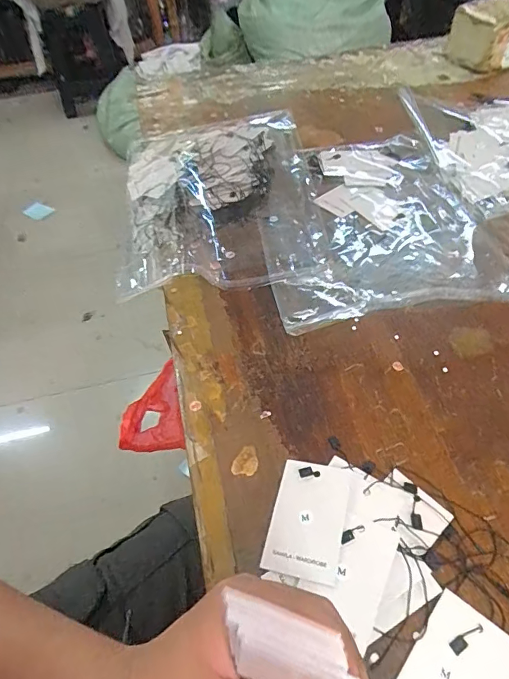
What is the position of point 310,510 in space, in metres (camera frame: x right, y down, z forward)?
(0.041, 0.122, 0.322)

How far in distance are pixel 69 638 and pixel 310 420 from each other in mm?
218

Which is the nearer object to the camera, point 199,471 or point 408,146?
point 199,471

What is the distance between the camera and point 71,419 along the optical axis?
1264 millimetres

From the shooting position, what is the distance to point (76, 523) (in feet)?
3.788

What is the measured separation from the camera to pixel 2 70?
6.542 feet

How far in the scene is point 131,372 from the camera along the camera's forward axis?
1349 mm

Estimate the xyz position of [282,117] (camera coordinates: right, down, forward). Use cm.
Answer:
(3.9, -31.5, 63.6)

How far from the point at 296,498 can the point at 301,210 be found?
355 millimetres

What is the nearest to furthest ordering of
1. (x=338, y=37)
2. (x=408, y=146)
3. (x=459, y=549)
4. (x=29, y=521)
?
(x=459, y=549), (x=408, y=146), (x=29, y=521), (x=338, y=37)

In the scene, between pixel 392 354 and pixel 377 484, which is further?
pixel 392 354

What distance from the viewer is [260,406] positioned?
38.3 centimetres

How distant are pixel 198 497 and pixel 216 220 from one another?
13.25 inches

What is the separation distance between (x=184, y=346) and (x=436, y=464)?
0.790 ft

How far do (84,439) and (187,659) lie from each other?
1.134 m

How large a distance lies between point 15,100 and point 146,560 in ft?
7.248

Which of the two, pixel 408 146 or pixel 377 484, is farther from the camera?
pixel 408 146

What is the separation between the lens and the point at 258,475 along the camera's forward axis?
343 mm

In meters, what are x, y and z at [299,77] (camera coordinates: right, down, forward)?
(0.078, -0.455, 0.777)

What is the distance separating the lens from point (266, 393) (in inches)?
15.38

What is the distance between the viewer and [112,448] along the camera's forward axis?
124.4cm

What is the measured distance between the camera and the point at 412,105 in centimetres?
60.4

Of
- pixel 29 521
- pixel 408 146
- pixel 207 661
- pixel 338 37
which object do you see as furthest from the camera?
pixel 338 37
